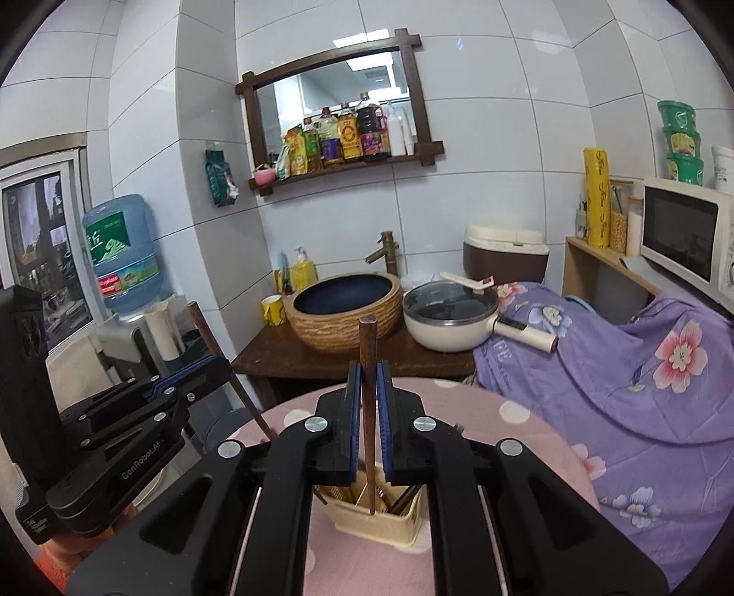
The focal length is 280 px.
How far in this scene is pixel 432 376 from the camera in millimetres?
720

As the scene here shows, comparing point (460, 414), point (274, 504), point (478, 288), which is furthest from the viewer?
point (478, 288)

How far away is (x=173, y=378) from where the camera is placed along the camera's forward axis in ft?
0.446

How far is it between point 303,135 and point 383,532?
3.669 ft

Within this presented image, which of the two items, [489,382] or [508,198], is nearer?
[489,382]

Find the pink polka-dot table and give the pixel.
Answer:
[527, 440]

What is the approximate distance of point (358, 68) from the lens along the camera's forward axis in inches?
33.03

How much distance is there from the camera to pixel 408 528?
0.846 ft

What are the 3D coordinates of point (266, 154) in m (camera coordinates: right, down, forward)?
(-0.414, -0.584, 1.011)

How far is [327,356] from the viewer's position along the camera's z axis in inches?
33.30

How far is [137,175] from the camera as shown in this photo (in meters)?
0.719

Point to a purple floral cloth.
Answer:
(642, 367)

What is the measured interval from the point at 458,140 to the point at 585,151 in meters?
0.489

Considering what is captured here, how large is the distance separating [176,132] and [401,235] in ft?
2.986

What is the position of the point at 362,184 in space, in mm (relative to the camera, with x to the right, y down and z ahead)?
(-14, -424, 1018)

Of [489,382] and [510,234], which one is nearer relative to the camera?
[489,382]

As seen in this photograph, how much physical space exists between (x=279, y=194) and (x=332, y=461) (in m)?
1.175

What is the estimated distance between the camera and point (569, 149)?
790 millimetres

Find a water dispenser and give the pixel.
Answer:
(124, 257)

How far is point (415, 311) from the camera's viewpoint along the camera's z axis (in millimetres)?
755
